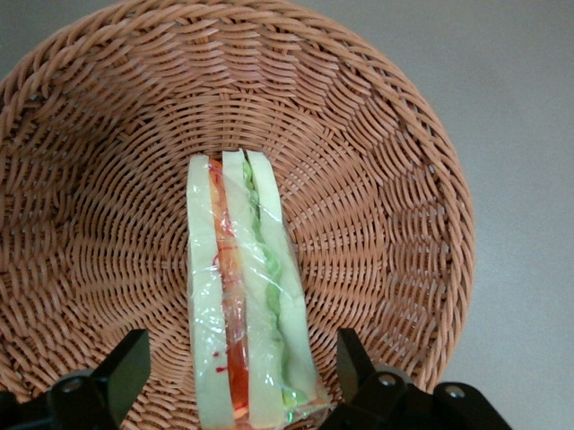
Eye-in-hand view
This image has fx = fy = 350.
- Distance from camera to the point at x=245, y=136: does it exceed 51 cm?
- Nope
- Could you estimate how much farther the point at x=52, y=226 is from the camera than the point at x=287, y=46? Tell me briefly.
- The point at x=52, y=226 sits 4.1 cm further back.
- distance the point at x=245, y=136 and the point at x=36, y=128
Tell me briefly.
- My estimate is 11.6 cm.
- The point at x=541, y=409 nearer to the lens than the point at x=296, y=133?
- Nope
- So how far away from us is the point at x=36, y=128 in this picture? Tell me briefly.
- The point at x=36, y=128 sits about 19.2 cm away.
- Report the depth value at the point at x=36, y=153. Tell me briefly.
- 19.9 cm or so.
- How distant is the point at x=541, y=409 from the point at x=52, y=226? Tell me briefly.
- Around 37.8 cm.
